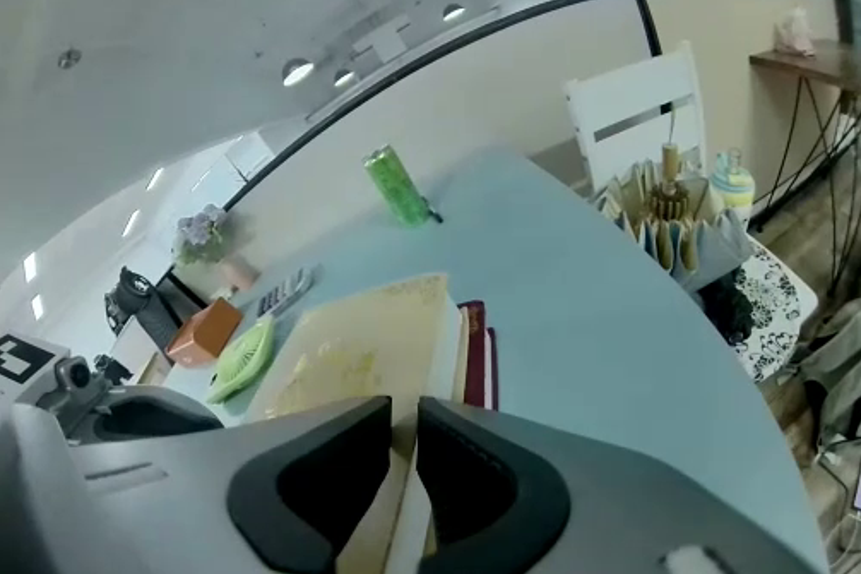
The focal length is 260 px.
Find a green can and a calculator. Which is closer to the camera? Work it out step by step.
Green can: at (384, 168), depth ≈ 40.3 cm
Calculator: at (274, 302), depth ≈ 50.3 cm
Comparison: 40.3 < 50.3
Closer to the camera: green can
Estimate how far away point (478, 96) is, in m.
0.524
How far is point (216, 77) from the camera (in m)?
2.856
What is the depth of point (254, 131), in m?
3.843
